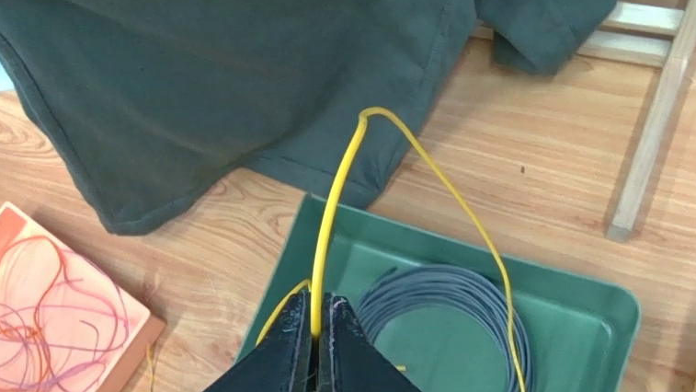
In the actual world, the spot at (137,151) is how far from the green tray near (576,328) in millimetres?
286
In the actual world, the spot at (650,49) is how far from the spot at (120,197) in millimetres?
365
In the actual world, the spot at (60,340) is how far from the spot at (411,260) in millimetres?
277
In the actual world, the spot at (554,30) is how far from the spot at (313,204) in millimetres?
187
